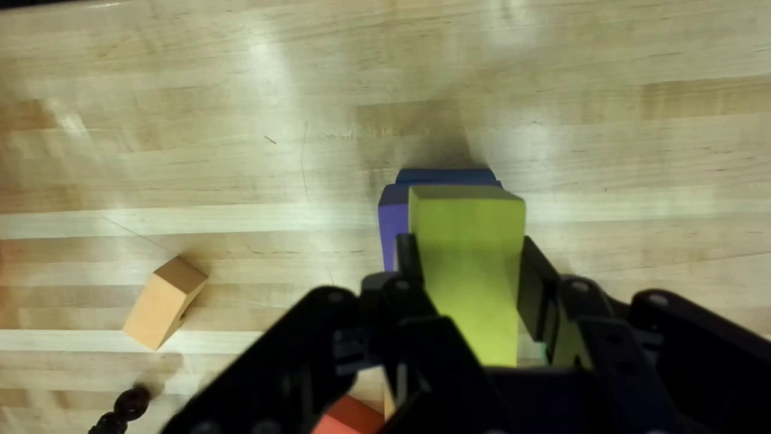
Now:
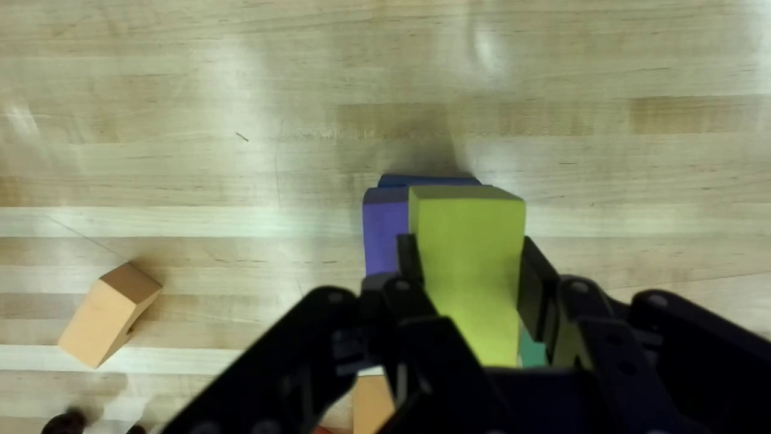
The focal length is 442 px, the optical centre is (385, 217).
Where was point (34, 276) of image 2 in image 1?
[98, 270]
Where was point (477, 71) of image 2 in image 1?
[487, 66]
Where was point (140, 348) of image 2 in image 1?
[192, 332]
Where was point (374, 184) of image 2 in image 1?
[393, 179]
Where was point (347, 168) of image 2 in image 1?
[367, 164]
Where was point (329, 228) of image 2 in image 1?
[355, 220]
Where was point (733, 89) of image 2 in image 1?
[747, 70]
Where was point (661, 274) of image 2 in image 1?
[677, 254]
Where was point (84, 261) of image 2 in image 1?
[139, 256]
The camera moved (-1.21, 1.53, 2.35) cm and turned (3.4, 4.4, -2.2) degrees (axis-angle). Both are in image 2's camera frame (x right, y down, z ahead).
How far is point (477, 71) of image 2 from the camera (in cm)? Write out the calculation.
Match in image 1: (487, 66)
Lens distortion: small
Corrected for the turn = (487, 66) rotated by (-3.4, -4.4, 2.2) degrees = (455, 100)
Parallax in y = 100 - 71 = 29 px
Pixels from centre = 100 - 217 = -117 px
Depth = (focal length * move down - pixels from centre * move ahead) / parallax = (442 * 1.53 - (-117) * 2.35) / 29 = (676.26 - (-274.95)) / 29 = 951.21 / 29 = 32.8 cm
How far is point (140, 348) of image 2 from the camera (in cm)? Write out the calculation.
Match in image 1: (192, 332)
Lens distortion: small
Corrected for the turn = (192, 332) rotated by (-3.4, -4.4, 2.2) degrees = (141, 357)
Parallax in y = 357 - 348 = 9 px, too small to triangulate
Depth ≈ 40.1 cm
